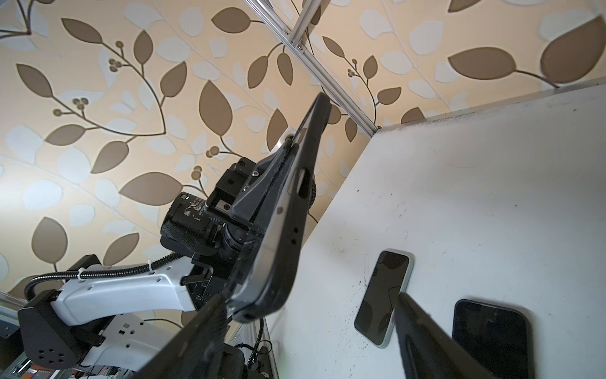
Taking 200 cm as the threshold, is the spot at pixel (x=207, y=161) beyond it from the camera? No
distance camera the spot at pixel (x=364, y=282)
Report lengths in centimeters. 44.3 cm
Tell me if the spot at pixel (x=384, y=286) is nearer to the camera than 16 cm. No
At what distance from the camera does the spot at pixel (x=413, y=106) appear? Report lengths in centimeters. 63.6 cm
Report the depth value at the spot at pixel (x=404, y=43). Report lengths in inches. 19.5 in
